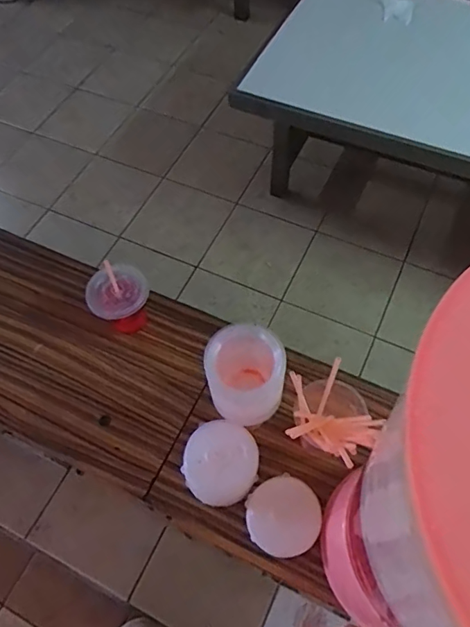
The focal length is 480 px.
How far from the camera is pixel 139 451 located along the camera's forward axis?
2.292ft

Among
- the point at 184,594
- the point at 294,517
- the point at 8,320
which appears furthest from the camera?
the point at 184,594

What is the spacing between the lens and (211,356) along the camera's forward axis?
21.01 inches

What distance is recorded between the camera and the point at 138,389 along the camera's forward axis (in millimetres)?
746

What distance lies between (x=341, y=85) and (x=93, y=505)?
1317 mm

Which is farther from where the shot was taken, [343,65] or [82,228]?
[82,228]

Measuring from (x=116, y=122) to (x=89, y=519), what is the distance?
1.338 meters

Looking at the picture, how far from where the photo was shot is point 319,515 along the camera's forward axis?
0.613 m

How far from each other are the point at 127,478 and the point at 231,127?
4.549 feet

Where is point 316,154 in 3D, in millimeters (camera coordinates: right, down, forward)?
(269, -525, 1597)

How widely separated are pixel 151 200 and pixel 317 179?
1.853ft

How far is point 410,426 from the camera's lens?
21.0 centimetres

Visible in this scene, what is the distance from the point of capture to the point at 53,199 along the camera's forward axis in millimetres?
1588

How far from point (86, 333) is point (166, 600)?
71.9 cm

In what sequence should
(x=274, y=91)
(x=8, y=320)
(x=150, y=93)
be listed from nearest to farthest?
(x=8, y=320) → (x=274, y=91) → (x=150, y=93)

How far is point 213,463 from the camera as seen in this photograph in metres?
0.608

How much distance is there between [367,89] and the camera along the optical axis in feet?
4.573

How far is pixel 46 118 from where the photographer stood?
1807mm

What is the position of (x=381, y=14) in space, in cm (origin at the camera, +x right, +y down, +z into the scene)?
(41.1, -83.7, 135.7)

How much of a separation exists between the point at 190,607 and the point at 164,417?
0.657 meters

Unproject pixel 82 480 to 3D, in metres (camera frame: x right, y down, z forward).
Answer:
(-0.383, 0.420, 1.219)

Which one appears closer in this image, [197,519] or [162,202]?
[197,519]

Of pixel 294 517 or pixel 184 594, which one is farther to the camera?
pixel 184 594
